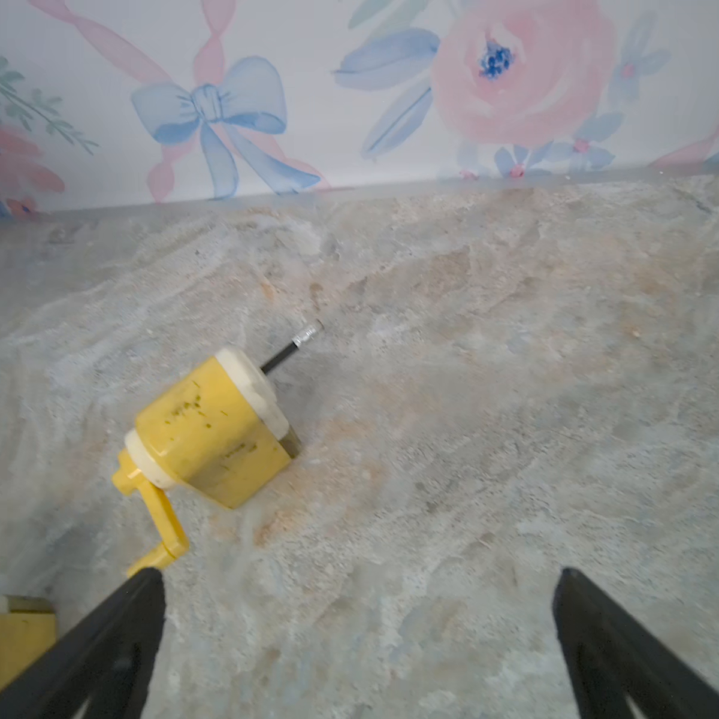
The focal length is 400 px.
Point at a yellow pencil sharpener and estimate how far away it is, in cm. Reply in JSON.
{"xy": [213, 440], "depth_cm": 19.9}
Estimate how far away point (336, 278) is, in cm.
34.2
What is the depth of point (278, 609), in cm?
22.6
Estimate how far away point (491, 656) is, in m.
0.20
